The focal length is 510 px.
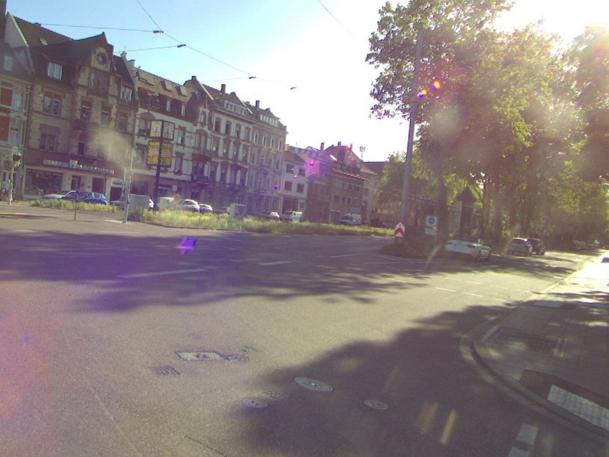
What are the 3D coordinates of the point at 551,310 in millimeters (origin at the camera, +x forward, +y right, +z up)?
(12877, 5629, -1834)

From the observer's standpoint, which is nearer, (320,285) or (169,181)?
(320,285)

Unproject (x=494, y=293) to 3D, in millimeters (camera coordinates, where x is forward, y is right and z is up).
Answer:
(15905, 5445, -1802)

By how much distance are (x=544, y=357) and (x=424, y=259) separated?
67.5ft

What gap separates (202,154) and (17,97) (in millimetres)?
27938

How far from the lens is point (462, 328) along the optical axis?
30.9 feet

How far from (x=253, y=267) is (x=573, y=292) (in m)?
11.9

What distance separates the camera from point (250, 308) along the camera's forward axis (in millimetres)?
8213

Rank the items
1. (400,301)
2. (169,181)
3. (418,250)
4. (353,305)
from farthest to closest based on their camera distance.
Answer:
(169,181) → (418,250) → (400,301) → (353,305)

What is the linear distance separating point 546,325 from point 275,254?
1050 centimetres

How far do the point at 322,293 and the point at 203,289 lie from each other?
2780mm

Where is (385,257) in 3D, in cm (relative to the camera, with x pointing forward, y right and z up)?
(2579, 383, -133)

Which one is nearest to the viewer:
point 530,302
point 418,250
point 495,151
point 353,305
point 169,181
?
point 353,305

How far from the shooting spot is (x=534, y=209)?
71819 mm

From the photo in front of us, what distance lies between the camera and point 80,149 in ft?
189

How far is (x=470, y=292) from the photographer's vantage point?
15.3m

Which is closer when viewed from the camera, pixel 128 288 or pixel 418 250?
pixel 128 288

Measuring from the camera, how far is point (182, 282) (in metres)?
9.58

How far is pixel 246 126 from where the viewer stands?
259 feet

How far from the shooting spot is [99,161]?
54284mm

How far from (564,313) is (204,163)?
62521 millimetres

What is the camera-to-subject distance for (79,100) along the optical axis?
5120 centimetres

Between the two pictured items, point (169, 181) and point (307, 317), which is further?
point (169, 181)
